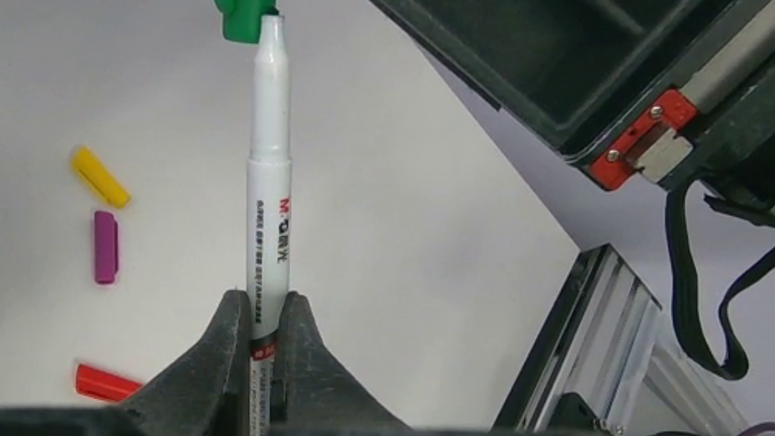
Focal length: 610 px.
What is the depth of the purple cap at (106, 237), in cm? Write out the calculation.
Real span ≈ 4.2 cm
Opposite edges: (106, 211), (106, 283)
Apparent span = 283 - 211 = 72 px
Depth = focal length × real span / apparent span = 610 × 4.2 / 72 = 35.6 cm
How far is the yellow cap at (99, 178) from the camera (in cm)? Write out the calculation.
Real span ≈ 4.2 cm
Opposite edges: (73, 152), (125, 204)
Apparent span = √((125 - 73)² + (204 - 152)²) = 74 px
Depth = focal length × real span / apparent span = 610 × 4.2 / 74 = 34.6 cm
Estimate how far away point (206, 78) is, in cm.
43.4
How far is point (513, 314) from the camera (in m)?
0.522
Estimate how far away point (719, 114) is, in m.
0.106
